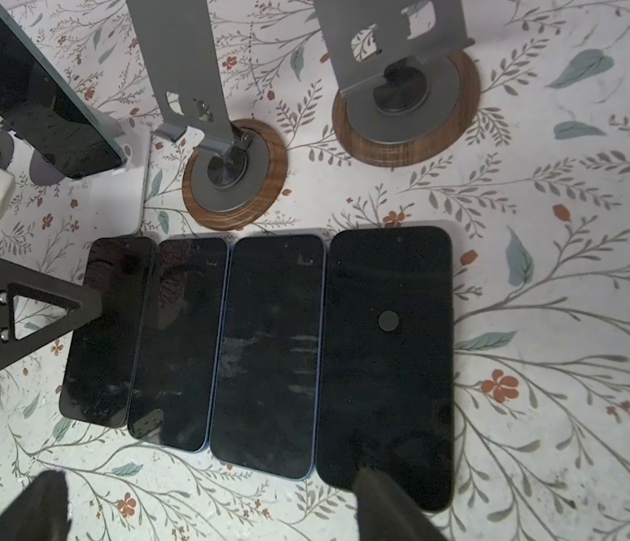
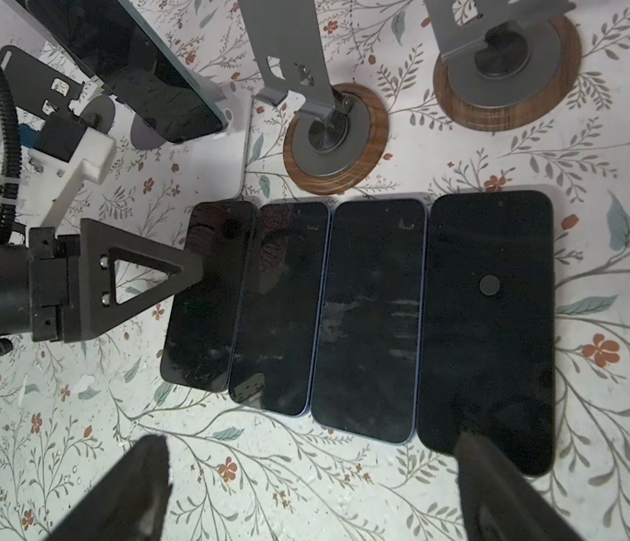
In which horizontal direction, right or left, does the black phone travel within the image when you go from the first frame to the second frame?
right
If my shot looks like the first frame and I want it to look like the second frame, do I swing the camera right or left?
left
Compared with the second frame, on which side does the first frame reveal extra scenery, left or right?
right
